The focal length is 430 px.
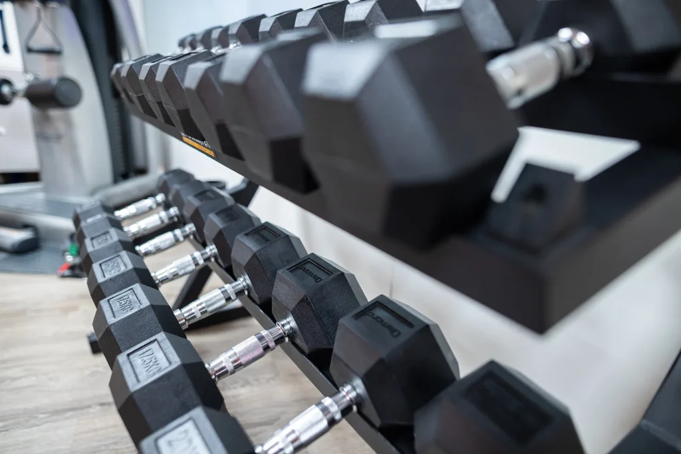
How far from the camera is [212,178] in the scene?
2.15 meters

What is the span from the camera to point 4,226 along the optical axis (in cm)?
211

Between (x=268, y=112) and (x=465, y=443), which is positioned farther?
(x=465, y=443)

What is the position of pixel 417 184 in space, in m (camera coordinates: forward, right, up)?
(0.24, 0.04, 0.02)

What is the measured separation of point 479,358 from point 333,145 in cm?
75

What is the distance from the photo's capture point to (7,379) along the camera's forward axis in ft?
3.97

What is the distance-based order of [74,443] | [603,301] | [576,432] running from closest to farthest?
[576,432]
[603,301]
[74,443]

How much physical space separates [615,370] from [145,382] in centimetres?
70

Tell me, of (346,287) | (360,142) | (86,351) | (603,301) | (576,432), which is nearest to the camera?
(360,142)

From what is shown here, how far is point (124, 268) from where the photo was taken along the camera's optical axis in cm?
96

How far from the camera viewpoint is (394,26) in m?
0.32

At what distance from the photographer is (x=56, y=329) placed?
1.43 metres

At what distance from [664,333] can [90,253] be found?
1.18 m

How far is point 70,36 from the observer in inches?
79.7

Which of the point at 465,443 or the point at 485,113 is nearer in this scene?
the point at 485,113

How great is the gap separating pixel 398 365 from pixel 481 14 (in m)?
0.43

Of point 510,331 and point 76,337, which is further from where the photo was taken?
point 76,337

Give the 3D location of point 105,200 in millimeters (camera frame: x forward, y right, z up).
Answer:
(2205, -1195, 137)

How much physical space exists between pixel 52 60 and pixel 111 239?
1.40 metres

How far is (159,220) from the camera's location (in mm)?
1366

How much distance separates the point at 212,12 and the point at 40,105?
89cm

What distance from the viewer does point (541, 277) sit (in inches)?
9.3

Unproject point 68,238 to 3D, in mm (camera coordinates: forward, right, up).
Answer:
(2027, -1272, -54)
